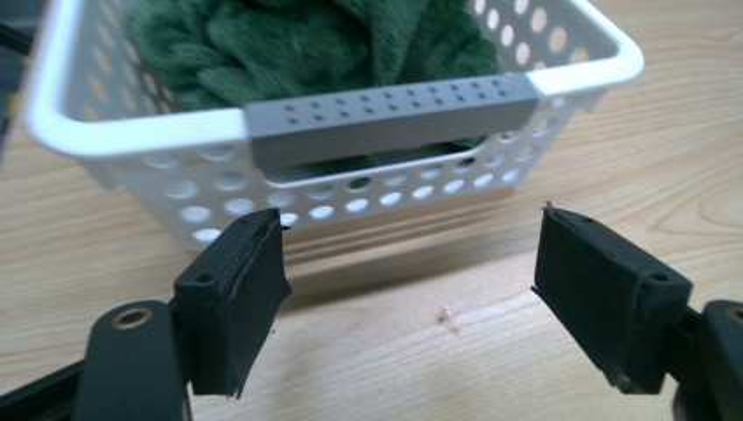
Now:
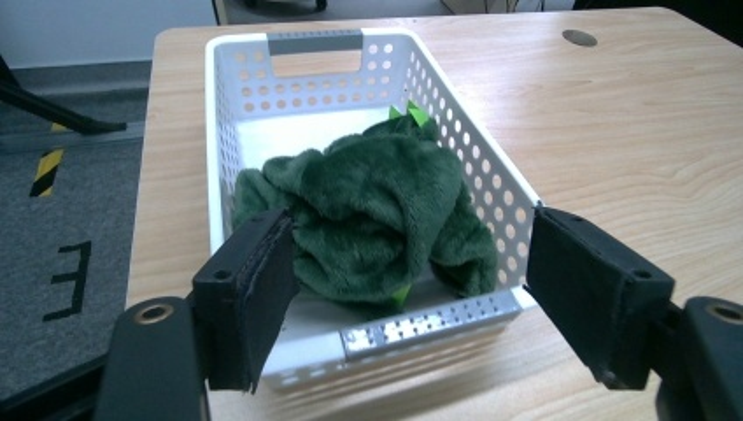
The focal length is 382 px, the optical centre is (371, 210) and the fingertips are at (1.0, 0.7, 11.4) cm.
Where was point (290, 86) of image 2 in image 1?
out of view
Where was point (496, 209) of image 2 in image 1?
[506, 30]
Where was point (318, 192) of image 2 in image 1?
out of view
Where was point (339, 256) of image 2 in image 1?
[268, 46]
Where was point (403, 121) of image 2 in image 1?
out of view
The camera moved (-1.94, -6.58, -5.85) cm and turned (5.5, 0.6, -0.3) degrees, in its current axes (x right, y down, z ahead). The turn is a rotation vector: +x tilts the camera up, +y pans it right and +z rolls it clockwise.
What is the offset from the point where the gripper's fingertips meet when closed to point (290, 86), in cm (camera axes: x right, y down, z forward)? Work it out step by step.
Same point in image 1: out of view, so can't triangulate
Estimated depth ≈ 33.4 cm
Right of the camera = (x - centre x) * depth / focal length = (290 - 371) * 33.4 / 382 = -7.1 cm
Down from the camera = (y - centre y) * depth / focal length = (86 - 210) * 33.4 / 382 = -10.8 cm
From the fingertips = (right, down, depth) - fingertips = (-7.1, -10.8, 33.4) - (1.0, 0.7, 11.4) = (-8.1, -11.5, 22.0) cm
Is that point where the fingertips would close? no
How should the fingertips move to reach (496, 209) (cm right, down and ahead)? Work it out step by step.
Same point in image 1: (506, 30)
Lens distortion: small
With the camera's turn undone = (506, 30) rotated by (-5.5, -0.6, 0.3) degrees = (497, 74)
Parallax in y = 74 - 209 = -135 px
Pixels from centre = 74 - 210 = -136 px
Depth = (focal length * move down - pixels from centre * move ahead) / parallax = (382 * (-6.58) - (-136) * (-5.85)) / (-135) = (-2513.56 - 795.6) / (-135) = -3309.16 / (-135) = 24.5 cm
Right of the camera = (x - centre x) * depth / focal length = (496 - 371) * 24.5 / 382 = 8.0 cm
Down from the camera = (y - centre y) * depth / focal length = (209 - 210) * 24.5 / 382 = -0.1 cm
From the fingertips = (right, down, depth) - fingertips = (8.0, -0.1, 24.5) - (1.0, 0.7, 11.4) = (7.0, -0.8, 13.1) cm
Is that point where the fingertips would close? no
